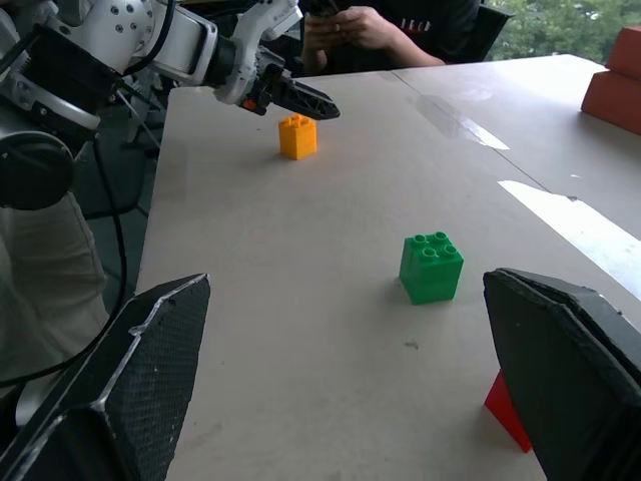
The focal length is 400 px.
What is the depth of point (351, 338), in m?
0.249
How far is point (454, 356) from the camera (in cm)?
23.7
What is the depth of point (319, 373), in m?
0.230
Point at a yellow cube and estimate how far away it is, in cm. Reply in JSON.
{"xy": [296, 129], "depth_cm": 42.4}
